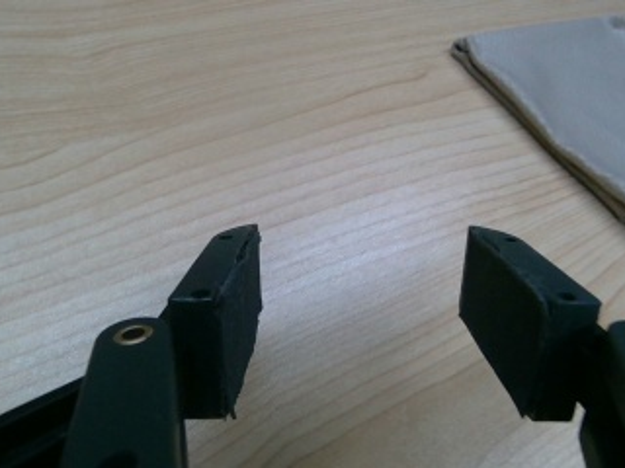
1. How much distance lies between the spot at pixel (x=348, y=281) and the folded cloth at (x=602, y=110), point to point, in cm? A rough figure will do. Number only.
16
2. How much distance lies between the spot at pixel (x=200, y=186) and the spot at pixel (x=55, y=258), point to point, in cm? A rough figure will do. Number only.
5
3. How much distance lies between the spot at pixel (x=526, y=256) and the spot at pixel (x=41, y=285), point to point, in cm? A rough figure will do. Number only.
12
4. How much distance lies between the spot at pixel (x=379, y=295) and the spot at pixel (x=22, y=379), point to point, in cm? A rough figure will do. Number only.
10
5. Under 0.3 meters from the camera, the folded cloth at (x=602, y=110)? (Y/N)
Y
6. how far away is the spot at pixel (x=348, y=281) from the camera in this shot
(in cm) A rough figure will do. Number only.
13
